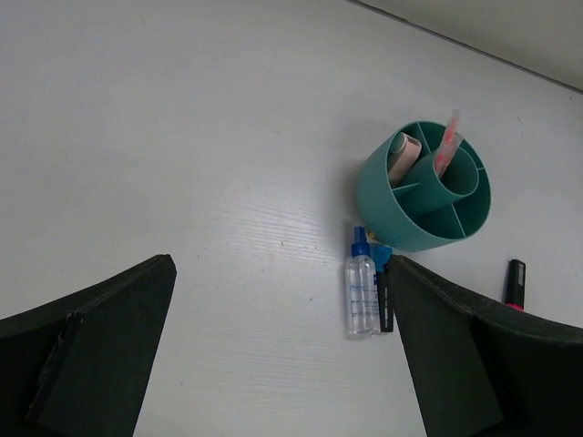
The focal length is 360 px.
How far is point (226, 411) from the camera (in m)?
0.360
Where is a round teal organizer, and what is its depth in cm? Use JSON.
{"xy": [425, 213], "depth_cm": 44.1}
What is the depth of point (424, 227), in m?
0.453
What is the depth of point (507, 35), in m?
0.635
